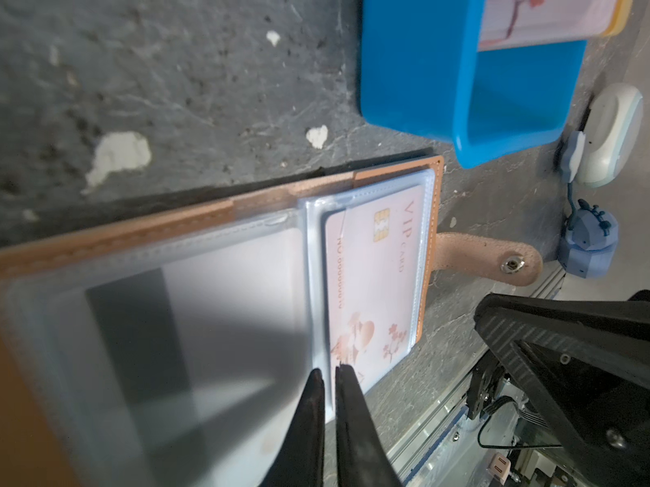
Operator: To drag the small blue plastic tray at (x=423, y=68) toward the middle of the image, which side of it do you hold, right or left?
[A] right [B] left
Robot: B
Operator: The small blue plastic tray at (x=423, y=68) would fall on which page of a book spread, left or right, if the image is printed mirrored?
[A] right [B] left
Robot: B
